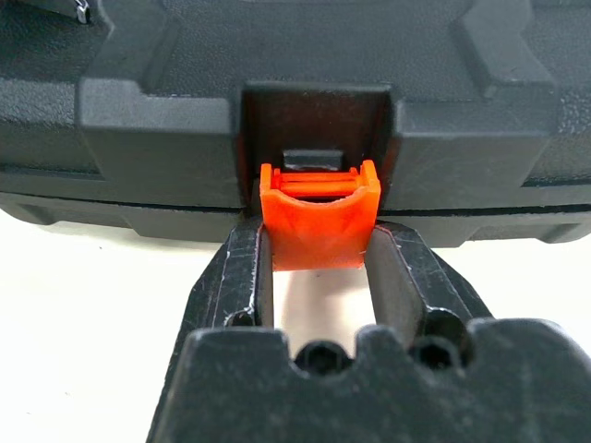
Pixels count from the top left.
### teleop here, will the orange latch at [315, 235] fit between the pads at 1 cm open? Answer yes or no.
No

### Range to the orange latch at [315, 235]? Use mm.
~90 mm

